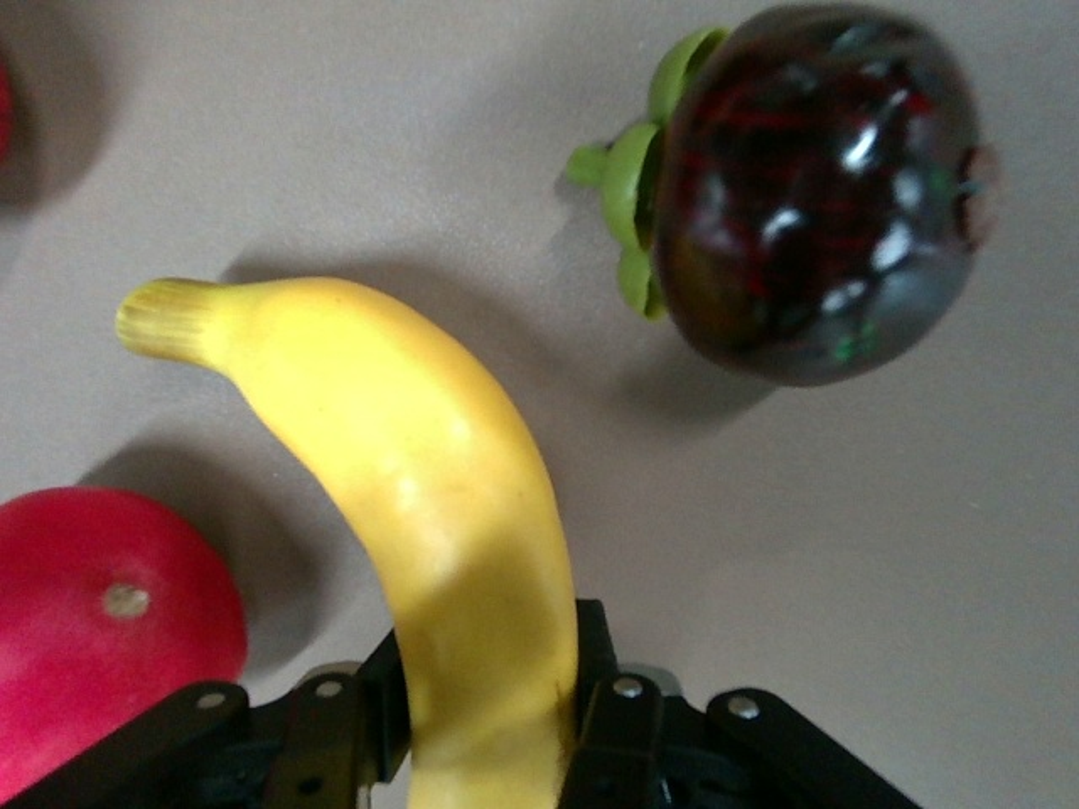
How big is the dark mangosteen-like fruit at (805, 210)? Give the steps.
Physical span ≈ 5.9 cm
Opposite edges: (724, 34), (877, 364)
Apparent span = √((877 − 724)² + (364 − 34)²) = 364 px
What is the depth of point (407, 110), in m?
0.145
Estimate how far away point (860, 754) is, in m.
0.184
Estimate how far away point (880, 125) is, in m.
0.092
